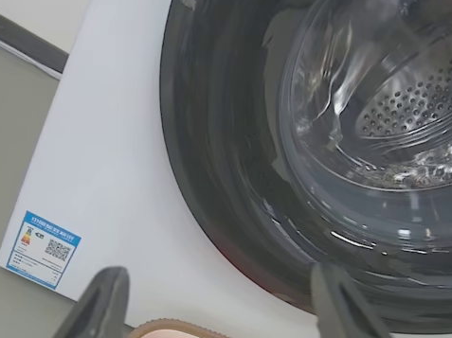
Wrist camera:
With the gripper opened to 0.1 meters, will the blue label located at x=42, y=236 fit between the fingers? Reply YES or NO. YES
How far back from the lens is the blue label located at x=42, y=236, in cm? Estimated at 56.2 centimeters.
